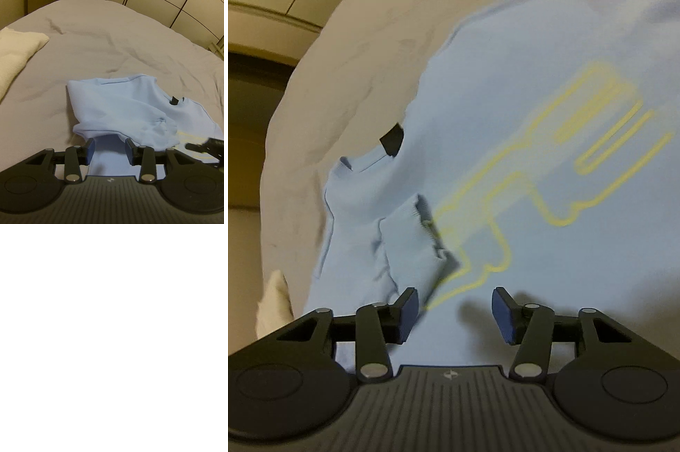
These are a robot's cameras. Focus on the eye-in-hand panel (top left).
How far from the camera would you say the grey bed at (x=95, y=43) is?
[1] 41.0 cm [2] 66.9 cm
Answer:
1
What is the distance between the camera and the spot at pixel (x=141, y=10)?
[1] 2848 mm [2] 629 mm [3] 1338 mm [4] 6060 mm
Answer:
3
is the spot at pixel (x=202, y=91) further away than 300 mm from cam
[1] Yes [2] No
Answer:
1
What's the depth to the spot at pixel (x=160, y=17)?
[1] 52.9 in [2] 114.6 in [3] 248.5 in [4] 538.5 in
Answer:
1
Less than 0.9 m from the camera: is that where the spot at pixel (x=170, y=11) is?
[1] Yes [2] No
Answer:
2
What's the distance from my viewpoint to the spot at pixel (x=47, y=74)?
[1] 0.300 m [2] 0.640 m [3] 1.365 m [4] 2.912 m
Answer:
1
